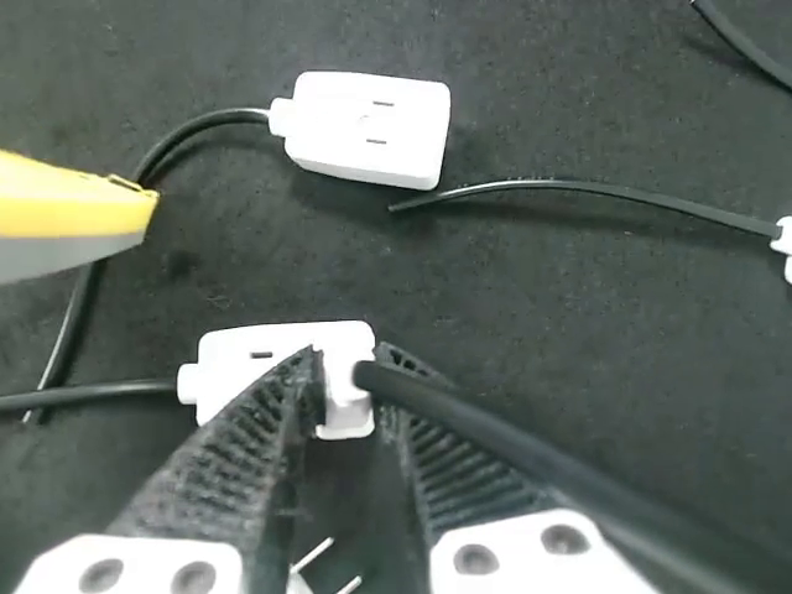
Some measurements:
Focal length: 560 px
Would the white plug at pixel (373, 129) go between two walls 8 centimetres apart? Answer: yes
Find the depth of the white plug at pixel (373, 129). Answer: 17.0 centimetres
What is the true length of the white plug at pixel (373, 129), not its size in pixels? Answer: 5.6 centimetres
